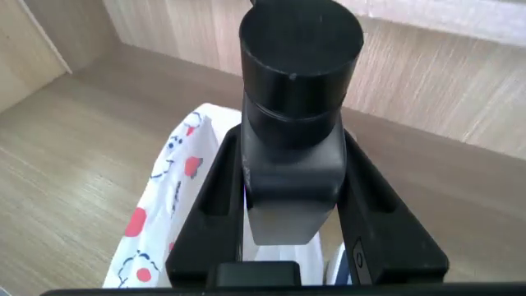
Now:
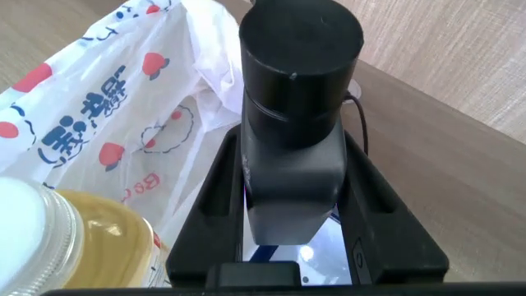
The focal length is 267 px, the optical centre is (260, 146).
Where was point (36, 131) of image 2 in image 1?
[159, 267]
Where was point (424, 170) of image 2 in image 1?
[424, 196]
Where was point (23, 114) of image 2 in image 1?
[149, 258]
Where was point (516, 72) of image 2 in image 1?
[471, 103]
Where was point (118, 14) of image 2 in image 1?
[171, 146]
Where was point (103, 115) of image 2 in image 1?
hidden
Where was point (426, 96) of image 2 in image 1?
[407, 128]
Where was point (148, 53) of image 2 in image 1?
[189, 161]
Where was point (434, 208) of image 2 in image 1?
[440, 227]
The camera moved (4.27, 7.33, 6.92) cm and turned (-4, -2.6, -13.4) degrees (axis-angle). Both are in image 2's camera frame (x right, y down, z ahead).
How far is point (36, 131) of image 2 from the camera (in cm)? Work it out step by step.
Match in image 1: (159, 267)
Lens distortion: small
Corrected for the turn = (159, 267) rotated by (4, 2.6, 13.4) degrees = (153, 220)
Parallax in x = 153 - 36 = 117 px
Pixels from centre = 153 - 260 = -107 px
Depth = (focal length * move right - pixels from centre * move ahead) / parallax = (267 * 4.27 - (-107) * 6.92) / 117 = (1140.09 - (-740.44)) / 117 = 1880.53 / 117 = 16.1 cm
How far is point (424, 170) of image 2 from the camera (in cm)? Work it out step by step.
Match in image 1: (424, 196)
Lens distortion: small
Corrected for the turn = (424, 196) rotated by (4, 2.6, 13.4) degrees = (424, 217)
Parallax in y = 217 - 170 = 47 px
Pixels from centre = 217 - 146 = 71 px
Depth = (focal length * move down - pixels from centre * move ahead) / parallax = (267 * 7.33 - 71 * 6.92) / 47 = (1957.11 - 491.32) / 47 = 1465.79 / 47 = 31.2 cm
